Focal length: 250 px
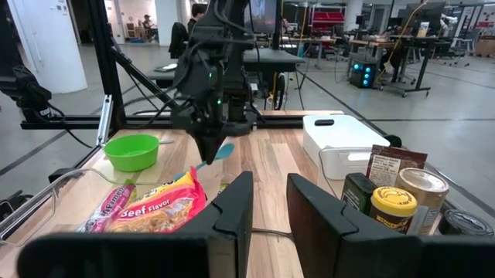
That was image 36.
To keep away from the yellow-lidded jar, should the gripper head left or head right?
left
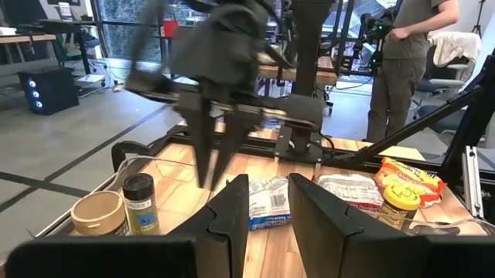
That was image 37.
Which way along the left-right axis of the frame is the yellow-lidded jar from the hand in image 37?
right
